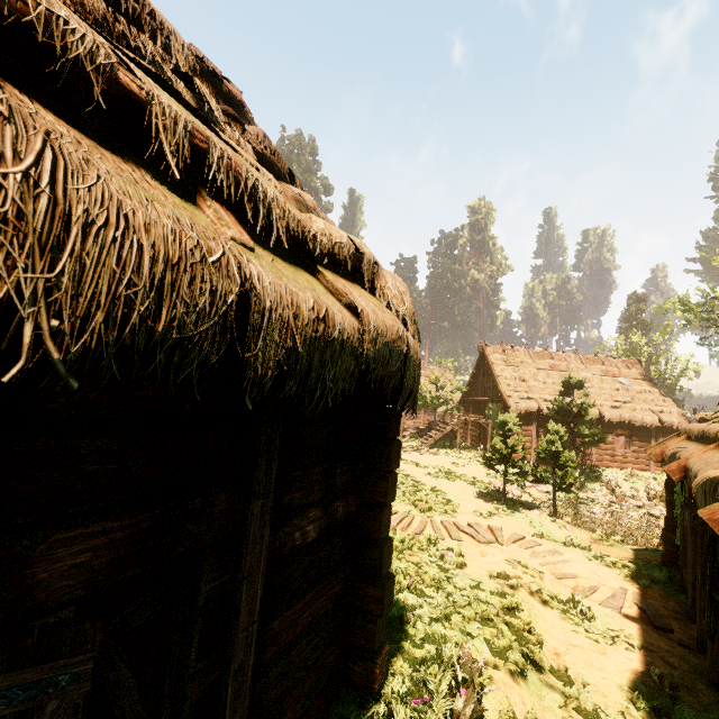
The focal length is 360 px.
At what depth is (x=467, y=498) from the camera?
583 inches

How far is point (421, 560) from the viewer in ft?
27.4

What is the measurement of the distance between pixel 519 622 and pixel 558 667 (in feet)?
2.54

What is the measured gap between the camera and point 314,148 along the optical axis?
247ft

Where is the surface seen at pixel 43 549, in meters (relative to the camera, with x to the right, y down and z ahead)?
(-1.24, 0.75, 1.41)

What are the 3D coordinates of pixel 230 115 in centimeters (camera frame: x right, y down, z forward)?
(-134, -254, 374)

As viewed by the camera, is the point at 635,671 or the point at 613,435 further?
the point at 613,435

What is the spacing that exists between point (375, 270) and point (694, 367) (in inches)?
2077

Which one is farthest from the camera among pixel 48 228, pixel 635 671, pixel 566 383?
pixel 566 383

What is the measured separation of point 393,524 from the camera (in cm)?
1053

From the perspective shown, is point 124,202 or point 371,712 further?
point 371,712

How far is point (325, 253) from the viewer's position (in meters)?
2.79

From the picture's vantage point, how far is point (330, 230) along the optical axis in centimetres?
276

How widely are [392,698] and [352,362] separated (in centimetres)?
356

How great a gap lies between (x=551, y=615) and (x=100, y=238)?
939 centimetres

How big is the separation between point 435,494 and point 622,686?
351 inches

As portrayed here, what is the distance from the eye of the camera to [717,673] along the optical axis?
581 cm

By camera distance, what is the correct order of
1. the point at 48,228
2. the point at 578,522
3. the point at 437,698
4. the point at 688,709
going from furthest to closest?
the point at 578,522 > the point at 688,709 > the point at 437,698 > the point at 48,228

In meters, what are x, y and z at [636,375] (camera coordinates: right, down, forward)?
(20.58, 1.21, 26.72)

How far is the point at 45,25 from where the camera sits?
1.18m

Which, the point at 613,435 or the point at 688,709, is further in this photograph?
the point at 613,435

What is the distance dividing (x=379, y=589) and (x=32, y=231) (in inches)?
164

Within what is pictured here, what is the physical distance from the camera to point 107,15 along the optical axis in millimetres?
1992
